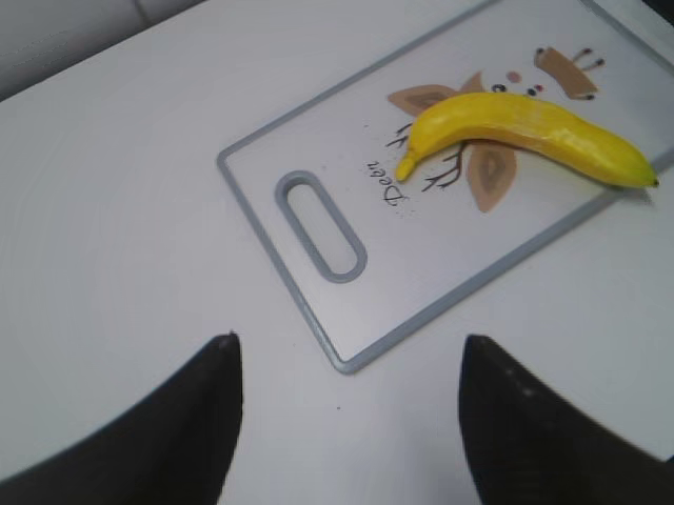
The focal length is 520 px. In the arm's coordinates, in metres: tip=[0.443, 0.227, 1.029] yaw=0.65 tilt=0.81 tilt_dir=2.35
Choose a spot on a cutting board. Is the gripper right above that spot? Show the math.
Cutting board: pixel (373, 253)
Going straight down, the gripper lands at: (392, 447)
Error right in the picture ≈ -0.010 m
Error up in the picture ≈ 0.141 m
Picture right, in the arm's axes = (cos(yaw), sin(yaw)) = (cos(0.65), sin(0.65)) = (0.796, 0.605)
Picture up, in the arm's axes = (-sin(yaw), cos(yaw)) = (-0.605, 0.796)
Move = error right · picture right + error up · picture up = -0.010 · (0.796, 0.605) + 0.141 · (-0.605, 0.796) = (-0.093, 0.106) m
New position = tip + move = (0.443, 0.227) + (-0.093, 0.106) = (0.350, 0.333) m
Length of the move = √((-0.093)² + 0.106²) = 0.141 m
Lined up (within 0.02 m)? 0.141 ≥ 0.02, so no
